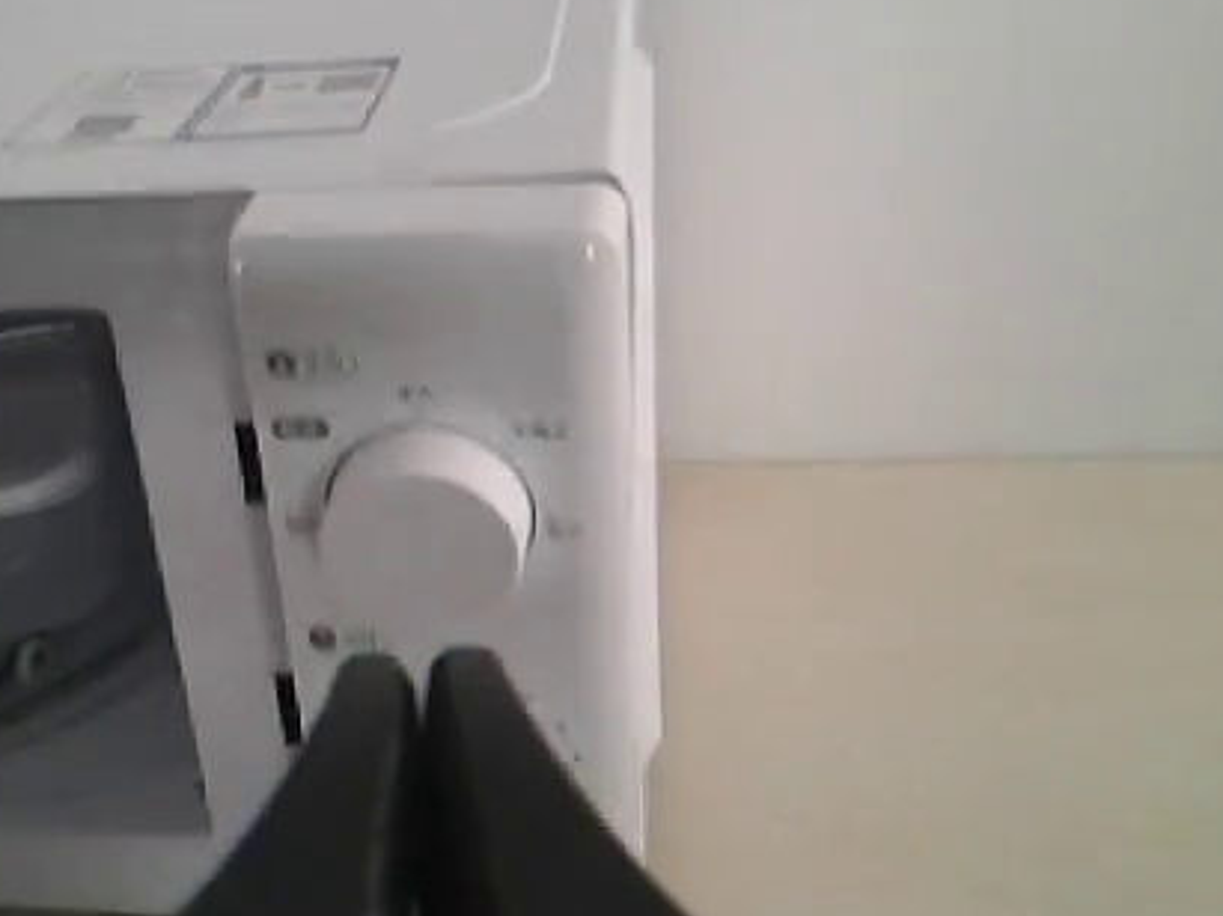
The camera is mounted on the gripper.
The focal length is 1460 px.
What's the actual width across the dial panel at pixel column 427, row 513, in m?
0.046 meters

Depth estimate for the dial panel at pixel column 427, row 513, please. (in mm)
301 millimeters

